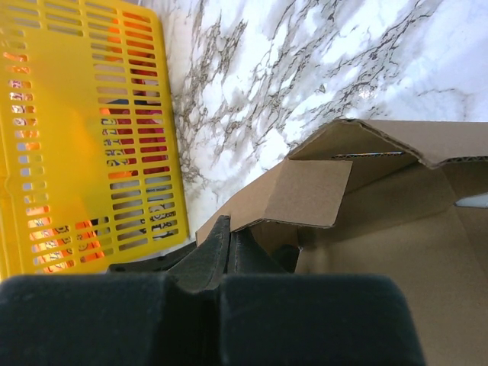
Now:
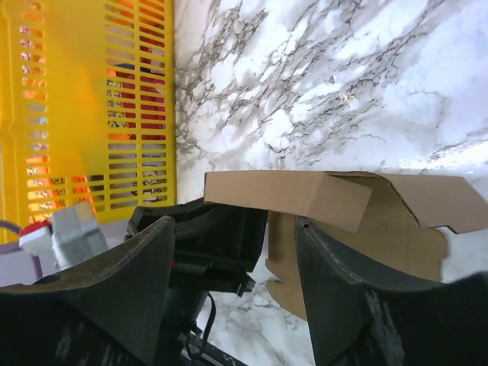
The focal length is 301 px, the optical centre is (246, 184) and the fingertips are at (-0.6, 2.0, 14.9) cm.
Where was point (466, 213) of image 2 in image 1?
out of view
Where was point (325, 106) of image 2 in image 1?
[319, 120]
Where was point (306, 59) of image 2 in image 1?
[292, 69]
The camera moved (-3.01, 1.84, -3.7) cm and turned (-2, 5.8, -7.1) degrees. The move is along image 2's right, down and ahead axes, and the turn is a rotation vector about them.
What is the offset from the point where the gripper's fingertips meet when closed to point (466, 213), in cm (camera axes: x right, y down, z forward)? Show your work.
Same point in image 1: out of view, so can't triangulate
Depth ≈ 14.6 cm
Right of the camera ≈ 10.9 cm
Down from the camera ≈ 1.4 cm
Offset = (right, down, depth) − fingertips = (10.9, 1.4, 14.6) − (-0.6, 2.0, 14.9) = (11.5, -0.6, -0.3) cm
Would the fingertips close on that exact spot? no
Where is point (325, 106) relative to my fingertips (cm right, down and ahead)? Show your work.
Same point in image 1: (319, 120)
Lens distortion: small
Corrected for the turn = (319, 120) rotated by (2, -5.8, 7.1) degrees = (296, 118)
Parallax in x = 296 − 325 = -29 px
Pixels from centre = 296 − 246 = 50 px
Depth = (focal length × move right − pixels from centre × move ahead) ÷ parallax = (301 × (-3.01) − 50 × (-3.7)) ÷ (-29) = (-906.01 − (-185)) ÷ (-29) = -721.01 ÷ (-29) = 24.9 cm
Right of the camera = (x − centre x) × depth ÷ focal length = (325 − 246) × 24.9 ÷ 301 = 6.5 cm
Down from the camera = (y − centre y) × depth ÷ focal length = (106 − 184) × 24.9 ÷ 301 = -6.5 cm
Offset = (right, down, depth) − fingertips = (6.5, -6.5, 24.9) − (-0.6, 2.0, 14.9) = (7.1, -8.5, 10.0) cm
Would the fingertips close on that exact spot? no
